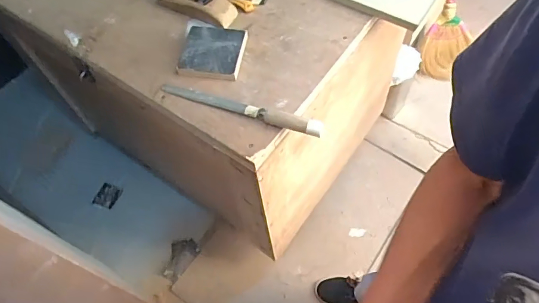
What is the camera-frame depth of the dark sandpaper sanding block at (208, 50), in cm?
81.9
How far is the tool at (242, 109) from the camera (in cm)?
76.1
